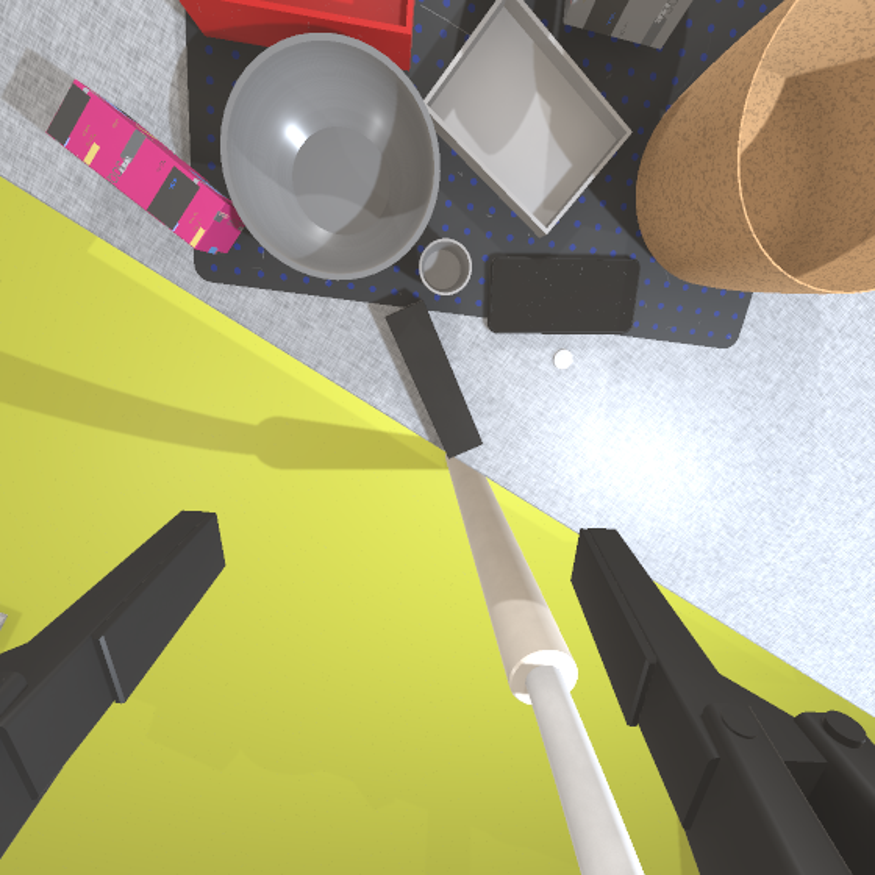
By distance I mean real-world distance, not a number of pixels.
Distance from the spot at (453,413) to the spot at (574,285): 17.0 centimeters
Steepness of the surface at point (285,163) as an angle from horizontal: 33°
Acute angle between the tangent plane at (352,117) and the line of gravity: 56°
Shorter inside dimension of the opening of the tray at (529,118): 10.0 centimeters
